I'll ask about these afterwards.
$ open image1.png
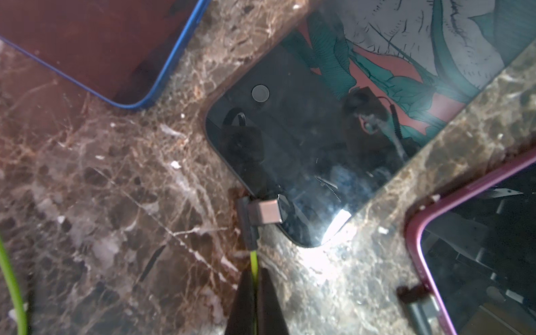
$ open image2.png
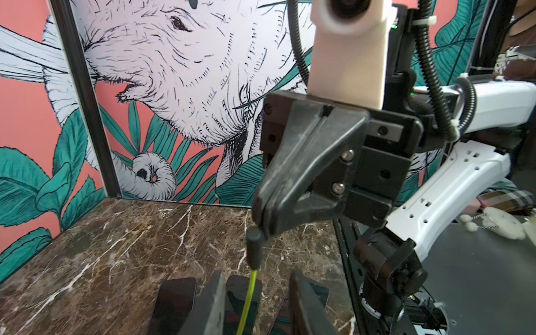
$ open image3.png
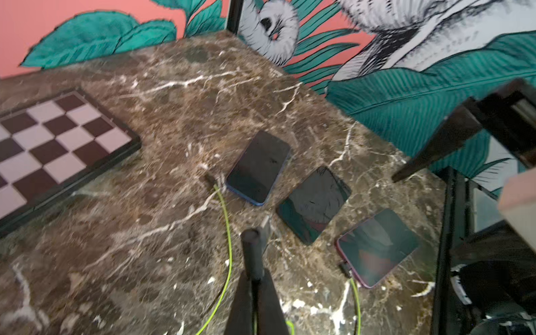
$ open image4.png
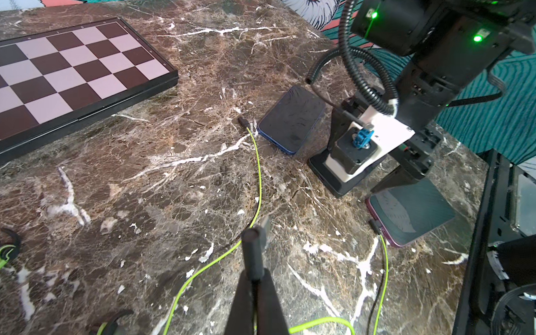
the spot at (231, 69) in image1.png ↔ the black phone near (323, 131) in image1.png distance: 4.6 centimetres
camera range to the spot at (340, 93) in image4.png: 47.7 centimetres
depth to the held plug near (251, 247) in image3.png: 8.2 centimetres
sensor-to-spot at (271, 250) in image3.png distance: 32.3 centimetres
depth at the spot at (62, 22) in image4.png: 33.3 centimetres
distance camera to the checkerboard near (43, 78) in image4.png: 24.2 centimetres
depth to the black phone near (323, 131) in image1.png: 9.5 centimetres
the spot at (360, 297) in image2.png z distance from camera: 44.2 centimetres
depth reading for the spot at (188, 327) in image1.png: 9.8 centimetres
